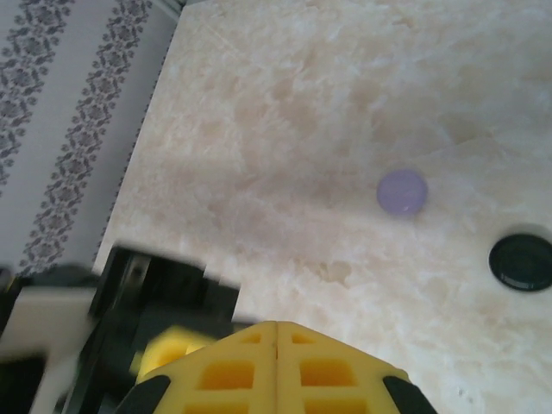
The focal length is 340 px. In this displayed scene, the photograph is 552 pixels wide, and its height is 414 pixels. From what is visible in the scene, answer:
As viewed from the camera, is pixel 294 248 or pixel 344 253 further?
pixel 294 248

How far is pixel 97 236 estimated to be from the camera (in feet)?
2.47

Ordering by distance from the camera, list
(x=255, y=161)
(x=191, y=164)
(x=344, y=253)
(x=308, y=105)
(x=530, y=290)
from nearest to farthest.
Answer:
(x=530, y=290) → (x=344, y=253) → (x=308, y=105) → (x=255, y=161) → (x=191, y=164)

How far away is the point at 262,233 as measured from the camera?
45.6 centimetres

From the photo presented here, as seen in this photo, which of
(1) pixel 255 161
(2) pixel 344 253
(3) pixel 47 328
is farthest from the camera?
(1) pixel 255 161

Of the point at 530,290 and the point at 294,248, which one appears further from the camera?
the point at 294,248

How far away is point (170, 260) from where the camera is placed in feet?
0.53

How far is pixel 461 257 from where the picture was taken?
12.38 inches

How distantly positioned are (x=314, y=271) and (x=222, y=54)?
1.404 ft

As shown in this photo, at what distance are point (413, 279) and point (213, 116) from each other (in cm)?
41.2

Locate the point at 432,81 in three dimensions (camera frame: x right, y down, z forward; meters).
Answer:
(0.172, -0.142, 0.369)

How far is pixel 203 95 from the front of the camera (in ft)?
2.00

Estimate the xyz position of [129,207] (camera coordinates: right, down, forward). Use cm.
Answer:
(-28.6, -0.6, 66.1)

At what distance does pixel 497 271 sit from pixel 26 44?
30.61 inches

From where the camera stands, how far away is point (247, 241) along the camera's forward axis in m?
0.47

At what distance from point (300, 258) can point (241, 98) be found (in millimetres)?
285

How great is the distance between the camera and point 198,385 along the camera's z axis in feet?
0.21

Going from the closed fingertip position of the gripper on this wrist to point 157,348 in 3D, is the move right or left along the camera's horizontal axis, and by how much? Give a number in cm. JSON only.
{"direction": "left", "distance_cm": 4.3}

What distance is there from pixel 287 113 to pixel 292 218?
155 millimetres

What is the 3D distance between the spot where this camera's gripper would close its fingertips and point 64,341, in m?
0.10

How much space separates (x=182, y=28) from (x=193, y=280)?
70.1 cm

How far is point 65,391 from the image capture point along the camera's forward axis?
137 mm

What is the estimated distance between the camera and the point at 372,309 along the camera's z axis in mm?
350

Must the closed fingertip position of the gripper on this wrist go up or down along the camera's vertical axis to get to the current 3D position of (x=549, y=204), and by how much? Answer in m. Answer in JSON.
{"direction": "up", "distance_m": 0.040}

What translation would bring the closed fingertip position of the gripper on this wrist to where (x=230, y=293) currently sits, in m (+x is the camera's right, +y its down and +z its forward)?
(-0.023, 0.005, 0.073)

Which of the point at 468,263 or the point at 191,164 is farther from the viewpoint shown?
the point at 191,164

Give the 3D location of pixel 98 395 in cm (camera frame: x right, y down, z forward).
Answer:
(-6.7, 7.0, 12.8)
